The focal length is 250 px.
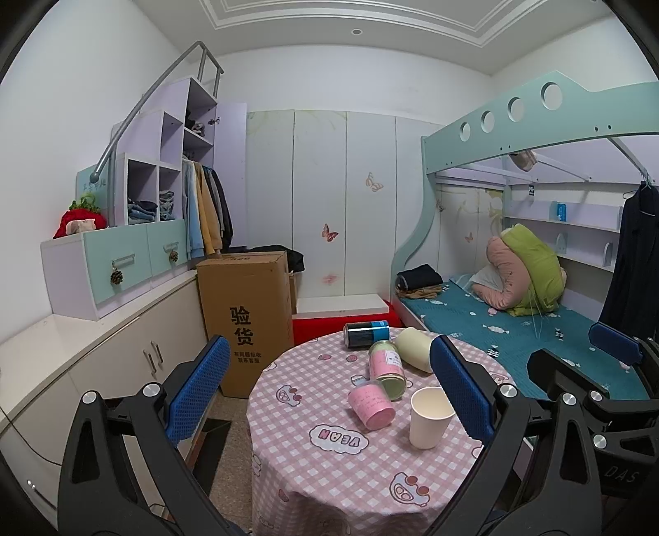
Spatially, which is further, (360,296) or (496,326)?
(360,296)

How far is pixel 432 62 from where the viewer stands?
1.64 m

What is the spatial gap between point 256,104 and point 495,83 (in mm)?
2344

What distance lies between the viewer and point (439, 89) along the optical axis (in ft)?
5.57

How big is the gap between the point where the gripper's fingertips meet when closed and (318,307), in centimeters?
160.7

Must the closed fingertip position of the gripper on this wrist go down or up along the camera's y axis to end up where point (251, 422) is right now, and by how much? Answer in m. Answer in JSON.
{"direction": "down", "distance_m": 0.238}

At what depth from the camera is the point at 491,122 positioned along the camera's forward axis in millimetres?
999

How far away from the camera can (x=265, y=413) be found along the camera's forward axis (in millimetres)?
390

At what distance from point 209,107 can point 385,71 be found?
1.46m

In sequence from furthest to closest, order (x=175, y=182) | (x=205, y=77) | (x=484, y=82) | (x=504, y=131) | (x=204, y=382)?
(x=484, y=82), (x=205, y=77), (x=175, y=182), (x=504, y=131), (x=204, y=382)

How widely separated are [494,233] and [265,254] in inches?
76.54

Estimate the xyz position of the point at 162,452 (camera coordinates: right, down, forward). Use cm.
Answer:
(-4.3, 4.8, 4.0)

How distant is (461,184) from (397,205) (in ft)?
2.02

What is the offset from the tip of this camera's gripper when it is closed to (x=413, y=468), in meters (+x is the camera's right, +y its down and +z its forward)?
(0.119, 0.255, 0.129)

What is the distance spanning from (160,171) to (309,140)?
3.576ft

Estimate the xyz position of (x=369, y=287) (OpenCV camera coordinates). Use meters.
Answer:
(0.303, 0.174, 1.970)

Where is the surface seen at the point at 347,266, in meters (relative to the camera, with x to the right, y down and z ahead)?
(0.125, 0.012, 1.922)

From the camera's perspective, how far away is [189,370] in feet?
0.26

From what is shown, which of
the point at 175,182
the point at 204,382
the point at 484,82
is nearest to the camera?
the point at 204,382

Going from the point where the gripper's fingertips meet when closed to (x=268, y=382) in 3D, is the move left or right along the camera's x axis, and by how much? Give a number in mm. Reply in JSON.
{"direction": "left", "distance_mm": 132}

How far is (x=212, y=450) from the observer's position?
0.89 m

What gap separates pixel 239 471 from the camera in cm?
79.3

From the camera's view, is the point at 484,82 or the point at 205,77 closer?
the point at 205,77

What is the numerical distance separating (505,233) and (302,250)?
4.940 ft

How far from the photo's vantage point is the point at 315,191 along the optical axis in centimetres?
178.8

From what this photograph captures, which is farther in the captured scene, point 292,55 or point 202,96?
point 292,55

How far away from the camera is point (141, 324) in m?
0.68
